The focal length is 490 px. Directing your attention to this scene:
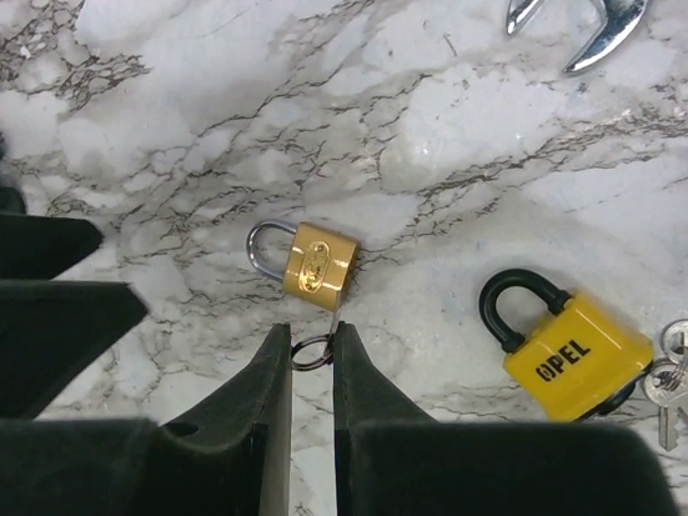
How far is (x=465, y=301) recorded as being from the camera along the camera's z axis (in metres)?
0.23

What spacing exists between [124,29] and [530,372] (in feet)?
0.88

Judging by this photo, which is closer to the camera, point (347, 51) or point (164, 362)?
point (347, 51)

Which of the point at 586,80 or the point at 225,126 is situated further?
the point at 225,126

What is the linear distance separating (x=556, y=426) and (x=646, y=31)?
0.21 meters

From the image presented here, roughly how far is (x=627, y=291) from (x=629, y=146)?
0.194 ft

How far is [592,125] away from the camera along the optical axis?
0.20 meters

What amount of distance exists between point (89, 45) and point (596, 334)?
29.6cm

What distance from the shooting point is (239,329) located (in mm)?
272

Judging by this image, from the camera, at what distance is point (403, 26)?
21.8 cm

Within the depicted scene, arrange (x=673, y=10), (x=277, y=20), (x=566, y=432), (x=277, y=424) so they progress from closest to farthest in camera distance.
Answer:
1. (x=566, y=432)
2. (x=277, y=424)
3. (x=673, y=10)
4. (x=277, y=20)

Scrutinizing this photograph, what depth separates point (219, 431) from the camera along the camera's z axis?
72mm

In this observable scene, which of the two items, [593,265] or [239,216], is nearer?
[593,265]

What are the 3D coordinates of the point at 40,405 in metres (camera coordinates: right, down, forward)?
(-0.087, 0.042, 0.136)

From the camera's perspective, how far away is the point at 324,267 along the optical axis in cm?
23.5

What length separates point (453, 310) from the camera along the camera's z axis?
23.1 centimetres

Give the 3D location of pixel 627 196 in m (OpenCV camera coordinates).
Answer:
(0.115, -0.025, 0.199)

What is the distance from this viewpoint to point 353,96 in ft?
0.76

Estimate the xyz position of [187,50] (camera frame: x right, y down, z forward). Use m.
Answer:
(-0.081, -0.107, 0.255)

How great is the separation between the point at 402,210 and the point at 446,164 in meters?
0.03

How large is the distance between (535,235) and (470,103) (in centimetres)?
6.4

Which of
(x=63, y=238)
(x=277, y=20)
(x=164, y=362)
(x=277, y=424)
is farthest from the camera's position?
(x=164, y=362)

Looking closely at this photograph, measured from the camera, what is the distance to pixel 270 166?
250mm
